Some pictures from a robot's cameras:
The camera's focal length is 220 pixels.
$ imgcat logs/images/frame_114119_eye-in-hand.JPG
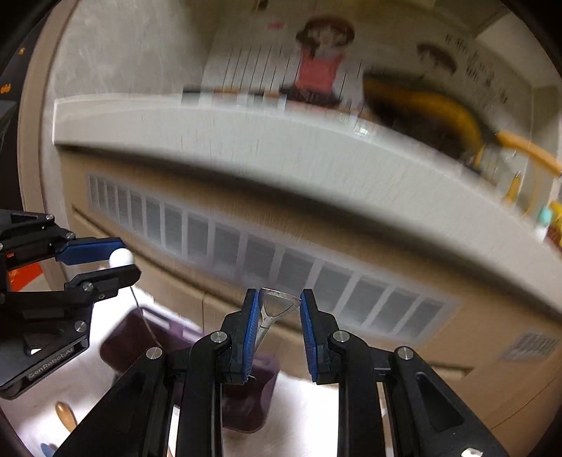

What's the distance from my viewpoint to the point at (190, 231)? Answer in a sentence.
From the viewpoint of this photo, the point at (190, 231) is 22.8 centimetres away.
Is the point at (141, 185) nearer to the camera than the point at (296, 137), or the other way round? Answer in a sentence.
Depth-wise, of the point at (296, 137) and the point at (141, 185), the nearer is the point at (296, 137).
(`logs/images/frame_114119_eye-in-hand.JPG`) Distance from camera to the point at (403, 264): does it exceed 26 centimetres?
nope
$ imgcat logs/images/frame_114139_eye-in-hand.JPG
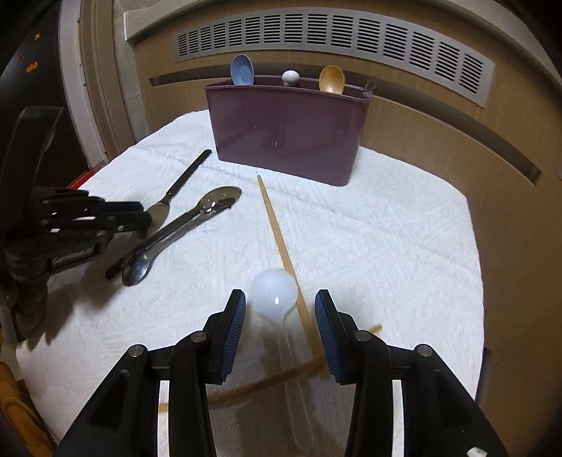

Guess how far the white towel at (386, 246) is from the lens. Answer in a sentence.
The white towel at (386, 246) sits 18.0 centimetres from the camera.
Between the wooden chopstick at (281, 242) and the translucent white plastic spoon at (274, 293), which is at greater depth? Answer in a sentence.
Between the wooden chopstick at (281, 242) and the translucent white plastic spoon at (274, 293), the greater distance from the camera belongs to the wooden chopstick.
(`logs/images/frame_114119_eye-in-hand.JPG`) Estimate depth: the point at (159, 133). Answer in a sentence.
The point at (159, 133) sits 16.4 centimetres from the camera.
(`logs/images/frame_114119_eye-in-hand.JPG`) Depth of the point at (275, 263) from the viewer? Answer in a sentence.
Relative to the camera, the point at (275, 263) sits at a depth of 21.0 centimetres.
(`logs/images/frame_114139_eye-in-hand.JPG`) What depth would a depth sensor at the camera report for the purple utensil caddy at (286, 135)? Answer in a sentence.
The estimated depth of the purple utensil caddy at (286, 135) from the camera is 21.1 centimetres.
